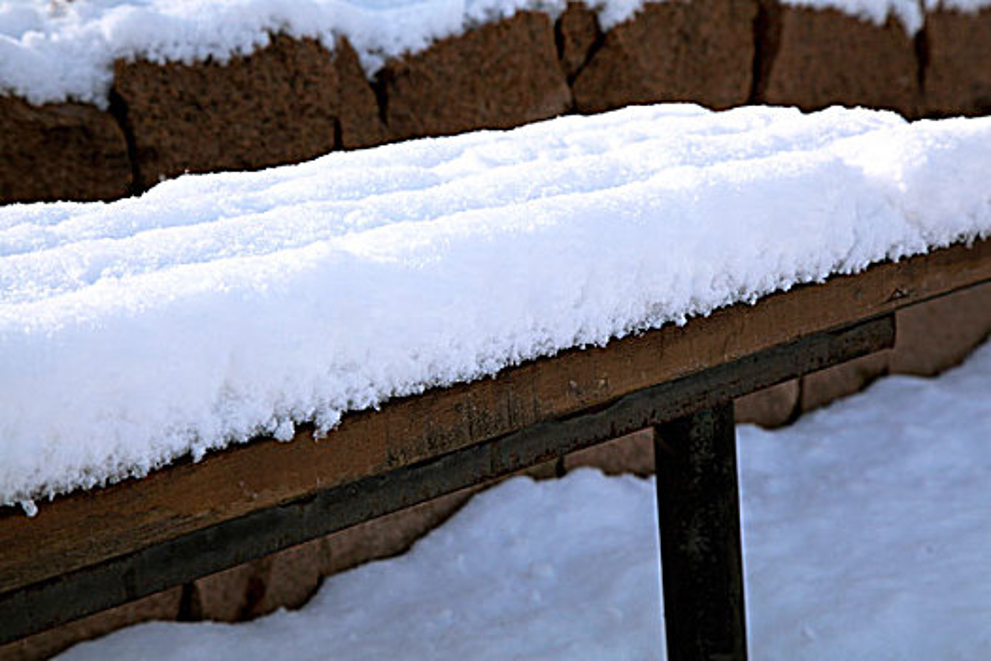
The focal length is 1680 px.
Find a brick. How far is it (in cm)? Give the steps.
Location: (246, 108)
Opposite edges: (127, 121), (374, 97)
Span in the image = sqrt((374 - 127)**2 + (121 - 97)**2) = 248 px
Physical span ~ 30.0 cm
Distance = focal length * physical span / span in the image = 1680 * 30.0 / 248 = 203.2 cm
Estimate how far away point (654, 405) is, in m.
1.45
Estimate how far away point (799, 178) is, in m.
1.44
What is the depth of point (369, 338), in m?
1.26
